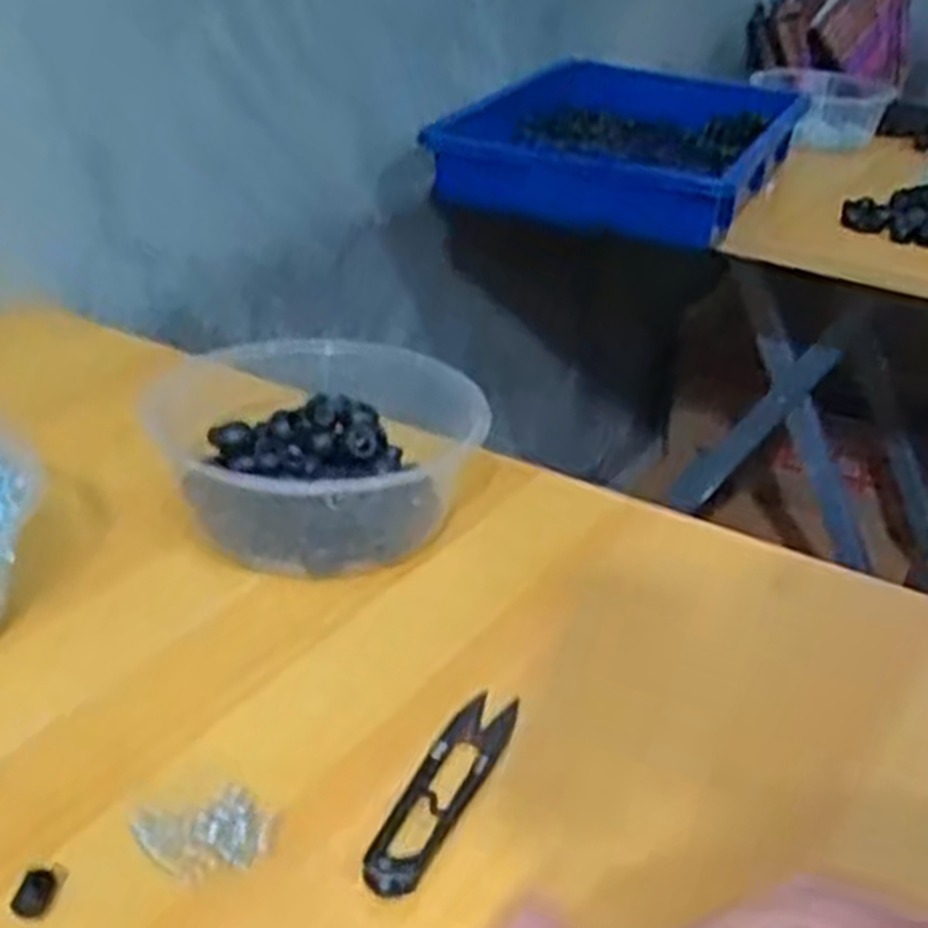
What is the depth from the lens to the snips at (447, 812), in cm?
41.2
